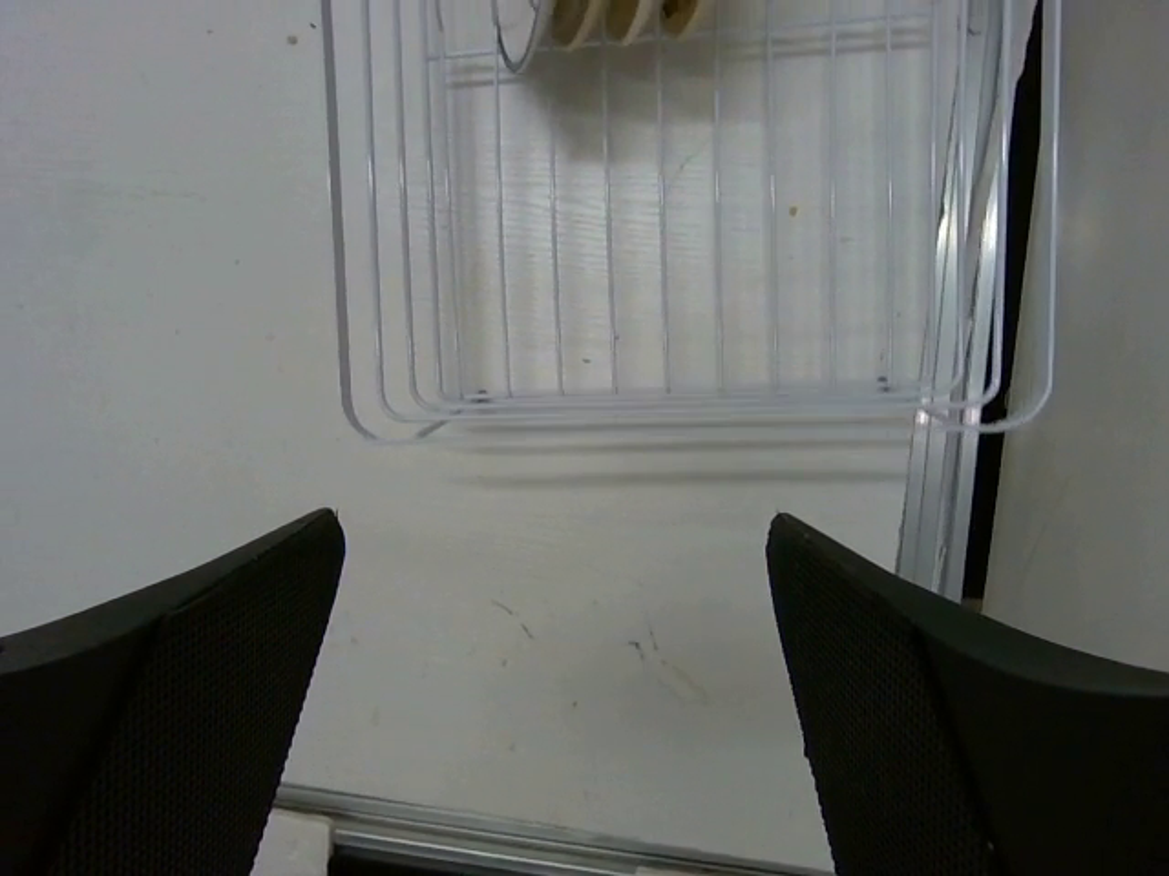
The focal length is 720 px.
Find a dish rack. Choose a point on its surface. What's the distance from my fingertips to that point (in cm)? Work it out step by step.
Where the fingertips would meet: pixel (554, 528), depth: about 14.9 cm
Dish rack: pixel (733, 223), depth: about 41.0 cm
Forward = object depth - fingertip depth = 41.0 - 14.9 = 26.1 cm
Right of the fingertips: about 9.1 cm
Down from the fingertips: about -14.6 cm
Distance = sqrt(forward^2 + right^2 + down^2) = sqrt(26.1^2 + 9.1^2 + (-14.6)^2) = 31.3 cm
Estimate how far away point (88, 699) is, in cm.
7.4
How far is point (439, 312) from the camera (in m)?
0.438
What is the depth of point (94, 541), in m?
0.485
